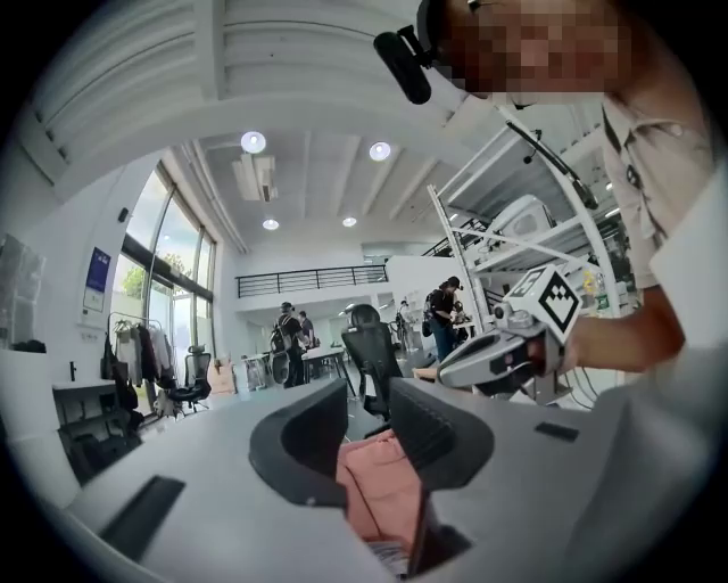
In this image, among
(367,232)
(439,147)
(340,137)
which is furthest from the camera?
(367,232)

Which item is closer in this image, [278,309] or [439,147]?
[439,147]

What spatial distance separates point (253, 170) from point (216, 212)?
163.1 cm

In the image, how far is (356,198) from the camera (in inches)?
246.19

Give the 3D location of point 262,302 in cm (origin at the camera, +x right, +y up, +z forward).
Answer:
(-378.7, -35.4, 568.1)

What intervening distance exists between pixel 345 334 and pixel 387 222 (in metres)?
7.808

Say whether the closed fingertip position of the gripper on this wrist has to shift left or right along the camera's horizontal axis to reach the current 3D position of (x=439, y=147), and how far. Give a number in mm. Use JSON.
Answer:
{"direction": "right", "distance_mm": 666}

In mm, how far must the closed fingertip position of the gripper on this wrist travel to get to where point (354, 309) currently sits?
1149

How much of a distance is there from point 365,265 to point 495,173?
6688 mm

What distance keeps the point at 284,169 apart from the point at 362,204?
3356mm

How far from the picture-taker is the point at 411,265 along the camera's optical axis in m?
5.951

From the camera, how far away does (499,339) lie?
18.0 centimetres

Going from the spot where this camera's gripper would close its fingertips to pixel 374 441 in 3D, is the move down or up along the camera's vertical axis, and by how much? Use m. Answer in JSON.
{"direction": "down", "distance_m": 0.548}

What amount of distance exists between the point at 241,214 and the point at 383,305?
666.8 centimetres

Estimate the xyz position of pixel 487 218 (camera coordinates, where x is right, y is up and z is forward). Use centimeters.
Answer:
(92.0, 56.8, 108.7)

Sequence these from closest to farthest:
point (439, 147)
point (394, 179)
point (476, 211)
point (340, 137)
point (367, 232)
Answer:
1. point (476, 211)
2. point (439, 147)
3. point (340, 137)
4. point (394, 179)
5. point (367, 232)

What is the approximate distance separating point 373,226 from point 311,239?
9.831ft

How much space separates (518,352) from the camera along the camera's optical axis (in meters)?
0.149

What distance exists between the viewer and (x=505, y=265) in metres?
0.938

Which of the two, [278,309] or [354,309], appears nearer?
[354,309]

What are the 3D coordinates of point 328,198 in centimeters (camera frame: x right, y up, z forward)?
(-144.5, 355.9, 594.4)

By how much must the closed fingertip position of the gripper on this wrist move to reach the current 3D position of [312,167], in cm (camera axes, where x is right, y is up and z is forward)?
(-166.5, 387.8, 434.5)

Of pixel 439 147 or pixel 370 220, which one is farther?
pixel 370 220

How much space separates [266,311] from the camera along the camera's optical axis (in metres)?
5.897

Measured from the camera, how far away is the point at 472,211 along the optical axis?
1.016 m

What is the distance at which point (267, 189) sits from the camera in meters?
3.610

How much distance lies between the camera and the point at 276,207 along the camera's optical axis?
5518 mm
